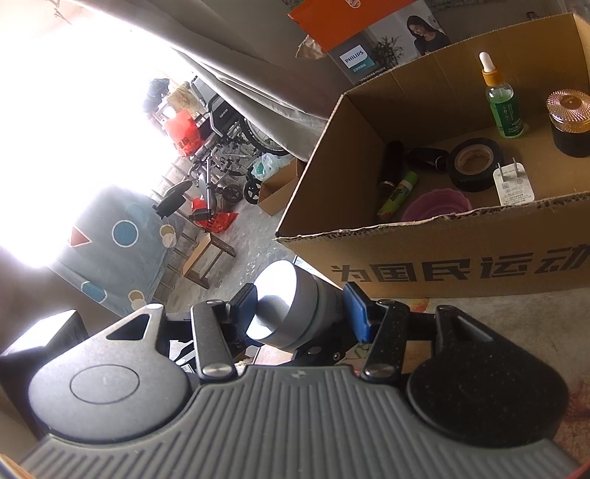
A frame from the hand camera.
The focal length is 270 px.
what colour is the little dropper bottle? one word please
green
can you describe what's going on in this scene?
a black gripper is holding a white and grey cylinder in front of an open cardboard box with chinese characters on its side. the box has a few odds and ends in it, like black tape, a dropper bottle and a pinkish dish. behind it there's a bright, cluttered area with a small wooden stool, some wheels and a patterned cloth.
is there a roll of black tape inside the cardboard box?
yes, there is
Distance from camera to pixel (437, 415): does it exceed 2 centimetres?
Yep
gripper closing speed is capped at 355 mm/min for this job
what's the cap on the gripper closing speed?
355 mm/min
I need to know: is pixel (309, 104) over 300 centimetres from the camera?
Nope
The pink dish near (436, 205) vs the charger plug near (514, 184): is the first one nearer the camera?
Nope
